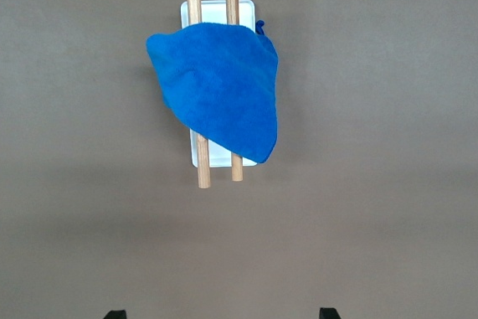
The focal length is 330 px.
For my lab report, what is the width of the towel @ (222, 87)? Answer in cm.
~13.9 centimetres
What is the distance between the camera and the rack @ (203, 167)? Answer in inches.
~15.7 inches
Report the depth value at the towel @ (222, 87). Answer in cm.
~36.2 centimetres
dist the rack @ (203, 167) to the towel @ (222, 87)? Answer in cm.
~9.8 centimetres
